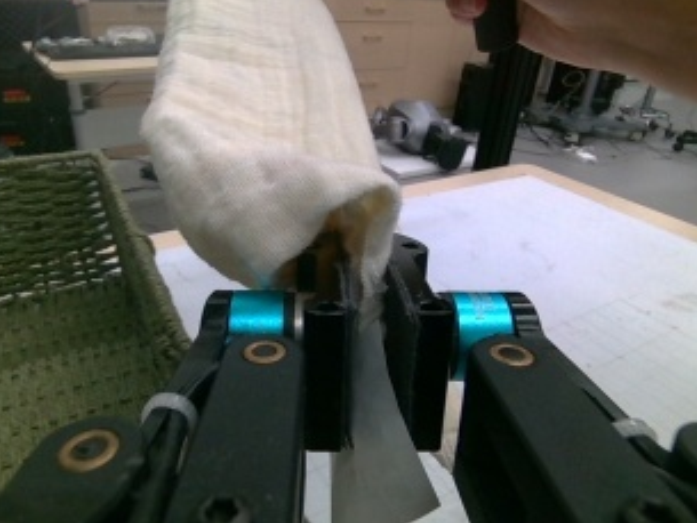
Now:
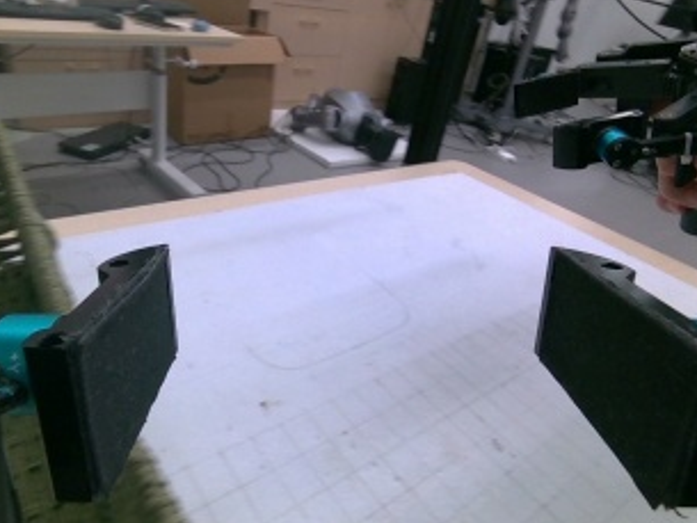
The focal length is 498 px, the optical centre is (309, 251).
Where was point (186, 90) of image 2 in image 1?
hidden
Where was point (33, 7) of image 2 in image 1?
[118, 48]
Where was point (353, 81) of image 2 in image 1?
[418, 91]
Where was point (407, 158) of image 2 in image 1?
[476, 165]
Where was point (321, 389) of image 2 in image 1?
hidden
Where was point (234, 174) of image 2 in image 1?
hidden
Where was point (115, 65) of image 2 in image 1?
hidden
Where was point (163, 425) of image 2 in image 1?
hidden
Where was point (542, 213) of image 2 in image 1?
[618, 212]
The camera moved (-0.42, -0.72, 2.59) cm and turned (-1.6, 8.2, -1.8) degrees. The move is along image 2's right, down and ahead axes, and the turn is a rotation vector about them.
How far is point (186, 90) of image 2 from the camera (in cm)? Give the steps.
In image 1: hidden, so can't triangulate
Estimated depth ≈ 233.3 cm
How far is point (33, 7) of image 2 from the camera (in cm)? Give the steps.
In image 1: (118, 48)
Lens distortion: small
Without the rotation = (118, 48) rotated by (1.6, -8.2, 1.8) degrees = (35, 9)
Parallax in x = 35 − 33 = 2 px, too small to triangulate
Estimated depth ≈ 138.4 cm
